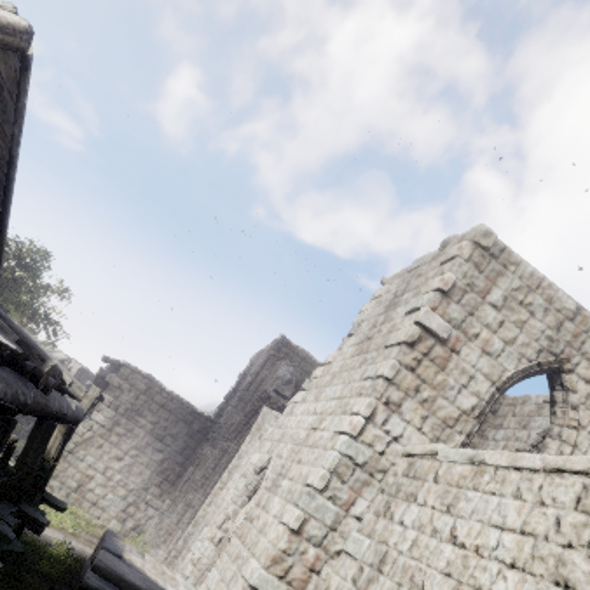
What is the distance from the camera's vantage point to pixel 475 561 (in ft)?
22.1

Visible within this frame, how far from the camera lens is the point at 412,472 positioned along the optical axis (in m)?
9.64

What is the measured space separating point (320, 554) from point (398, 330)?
478 centimetres

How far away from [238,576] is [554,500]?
6.17 meters

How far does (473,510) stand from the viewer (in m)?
7.50

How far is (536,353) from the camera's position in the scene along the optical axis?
11.7m

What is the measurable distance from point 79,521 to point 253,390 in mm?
8650

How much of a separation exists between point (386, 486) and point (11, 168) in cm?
838

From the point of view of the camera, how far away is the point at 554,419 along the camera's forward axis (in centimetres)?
1170

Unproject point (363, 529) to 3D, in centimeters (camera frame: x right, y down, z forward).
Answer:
(125, 426, 962)

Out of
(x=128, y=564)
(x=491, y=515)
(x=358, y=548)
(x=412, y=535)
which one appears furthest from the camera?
(x=128, y=564)

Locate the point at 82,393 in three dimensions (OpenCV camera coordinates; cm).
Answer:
(-518, 243, 1298)

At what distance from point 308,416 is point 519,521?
7141 millimetres

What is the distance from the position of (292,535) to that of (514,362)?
560cm

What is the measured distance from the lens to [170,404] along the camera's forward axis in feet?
76.4

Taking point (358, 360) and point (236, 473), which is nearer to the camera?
point (358, 360)

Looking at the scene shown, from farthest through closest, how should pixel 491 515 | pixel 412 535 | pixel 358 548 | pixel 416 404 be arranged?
pixel 416 404 → pixel 358 548 → pixel 412 535 → pixel 491 515

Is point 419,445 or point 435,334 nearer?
point 419,445

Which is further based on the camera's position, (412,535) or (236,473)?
(236,473)

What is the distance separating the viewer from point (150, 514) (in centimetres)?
2191

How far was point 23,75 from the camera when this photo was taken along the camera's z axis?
813 cm

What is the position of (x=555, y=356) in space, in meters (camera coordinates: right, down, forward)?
(5.21, 1.37, 11.80)

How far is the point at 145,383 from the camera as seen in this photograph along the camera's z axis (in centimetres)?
2322
